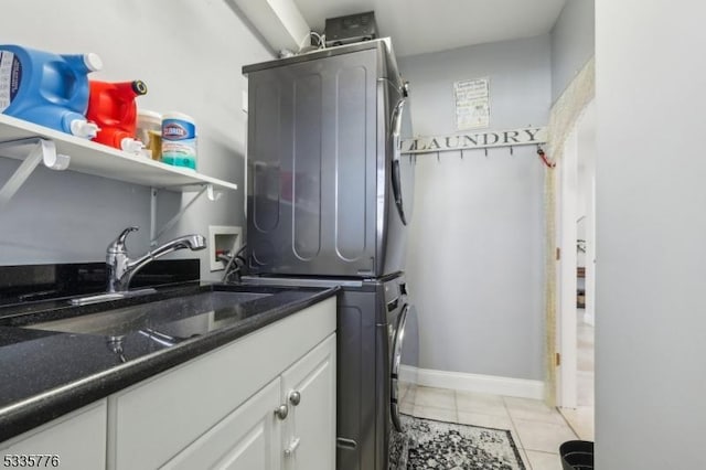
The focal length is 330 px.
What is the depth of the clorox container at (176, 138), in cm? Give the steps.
Endpoints: (178, 112), (178, 166)
Physical size ≈ 19.0 cm
Apparent size = 166 - 112 = 54 px
Distance = focal length × physical size / apparent size = 330 × 19.0 / 54 = 116.1 cm
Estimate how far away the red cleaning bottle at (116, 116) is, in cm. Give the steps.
Endpoints: (118, 81), (117, 149)
Physical size ≈ 19.6 cm
Apparent size = √((118 - 117)² + (149 - 81)²) = 68 px
Distance = focal length × physical size / apparent size = 330 × 19.6 / 68 = 95.1 cm
